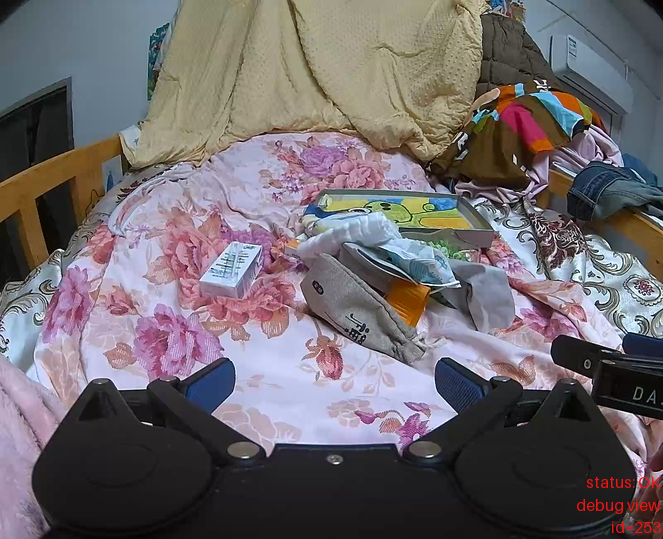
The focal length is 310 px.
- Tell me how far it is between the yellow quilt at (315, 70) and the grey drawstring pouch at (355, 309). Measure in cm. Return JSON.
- {"estimate_cm": 95.4}
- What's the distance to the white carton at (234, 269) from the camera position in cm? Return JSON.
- {"estimate_cm": 39.0}
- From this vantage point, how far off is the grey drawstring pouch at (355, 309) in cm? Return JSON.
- {"estimate_cm": 29.3}
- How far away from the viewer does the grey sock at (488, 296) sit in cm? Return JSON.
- {"estimate_cm": 34.5}
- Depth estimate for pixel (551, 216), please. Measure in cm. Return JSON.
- {"estimate_cm": 55.0}
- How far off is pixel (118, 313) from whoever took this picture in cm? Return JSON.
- {"estimate_cm": 26.5}
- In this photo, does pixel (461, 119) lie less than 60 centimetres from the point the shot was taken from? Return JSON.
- {"estimate": false}
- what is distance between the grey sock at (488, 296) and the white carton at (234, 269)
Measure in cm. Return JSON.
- {"estimate_cm": 32.4}
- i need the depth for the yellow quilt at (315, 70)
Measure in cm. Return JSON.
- {"estimate_cm": 86.9}
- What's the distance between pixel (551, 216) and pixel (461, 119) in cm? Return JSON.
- {"estimate_cm": 44.0}
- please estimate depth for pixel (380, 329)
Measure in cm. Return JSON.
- {"estimate_cm": 29.7}
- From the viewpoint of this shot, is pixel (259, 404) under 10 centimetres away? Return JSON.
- {"estimate": false}
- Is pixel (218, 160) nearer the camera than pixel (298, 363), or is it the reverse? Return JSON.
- {"estimate": "pixel (298, 363)"}
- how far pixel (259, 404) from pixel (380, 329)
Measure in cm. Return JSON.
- {"estimate_cm": 13.5}
